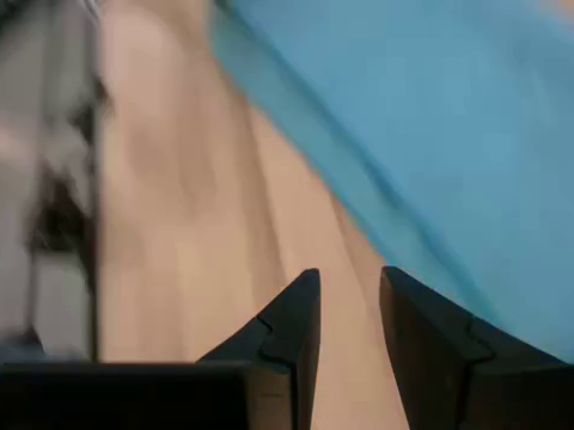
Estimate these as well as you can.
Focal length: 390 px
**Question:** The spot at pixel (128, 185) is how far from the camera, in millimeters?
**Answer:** 367 millimeters

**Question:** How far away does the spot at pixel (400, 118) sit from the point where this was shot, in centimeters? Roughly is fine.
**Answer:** 24 centimeters

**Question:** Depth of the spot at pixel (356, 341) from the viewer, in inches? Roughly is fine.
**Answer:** 9 inches

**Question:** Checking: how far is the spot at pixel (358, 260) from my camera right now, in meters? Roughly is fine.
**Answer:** 0.23 meters

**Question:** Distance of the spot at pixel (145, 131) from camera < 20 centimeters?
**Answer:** No

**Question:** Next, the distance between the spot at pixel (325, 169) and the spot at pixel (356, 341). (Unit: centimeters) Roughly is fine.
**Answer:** 11 centimeters

